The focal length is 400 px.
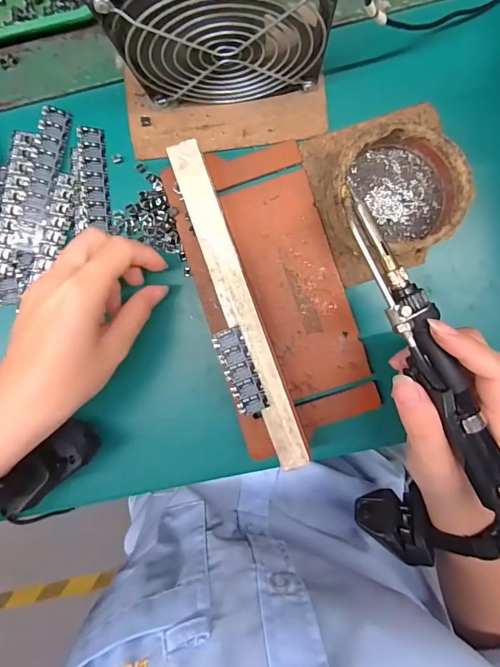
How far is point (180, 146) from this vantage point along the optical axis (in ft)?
0.812

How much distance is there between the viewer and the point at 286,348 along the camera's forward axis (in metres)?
0.288

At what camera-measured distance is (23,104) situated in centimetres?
28.7

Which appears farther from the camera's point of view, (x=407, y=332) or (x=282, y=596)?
(x=282, y=596)

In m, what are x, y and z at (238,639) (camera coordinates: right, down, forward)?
(-0.006, 0.160, 0.234)

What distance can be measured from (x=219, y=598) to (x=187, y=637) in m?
0.025

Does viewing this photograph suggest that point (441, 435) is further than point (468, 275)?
No

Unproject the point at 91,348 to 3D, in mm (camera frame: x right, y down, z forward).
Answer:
(-87, 6, 222)

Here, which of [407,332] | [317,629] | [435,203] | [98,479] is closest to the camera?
[407,332]

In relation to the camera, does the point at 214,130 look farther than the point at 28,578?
No

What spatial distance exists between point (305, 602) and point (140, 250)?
229 millimetres

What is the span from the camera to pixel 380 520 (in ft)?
0.982

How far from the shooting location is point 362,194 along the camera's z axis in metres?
0.278

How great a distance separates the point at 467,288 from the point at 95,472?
11.78 inches

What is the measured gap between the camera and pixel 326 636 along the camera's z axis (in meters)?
0.234

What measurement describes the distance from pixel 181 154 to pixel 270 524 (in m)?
0.307

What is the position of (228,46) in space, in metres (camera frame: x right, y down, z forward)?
(-0.013, -0.164, 0.211)

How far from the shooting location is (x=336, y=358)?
288 mm

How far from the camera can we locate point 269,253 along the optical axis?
282 millimetres

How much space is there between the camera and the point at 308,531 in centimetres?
37.5

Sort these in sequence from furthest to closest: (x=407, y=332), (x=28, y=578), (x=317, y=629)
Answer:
(x=28, y=578) > (x=317, y=629) > (x=407, y=332)

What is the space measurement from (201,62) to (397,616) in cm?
34.4

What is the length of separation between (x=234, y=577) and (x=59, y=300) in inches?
7.79
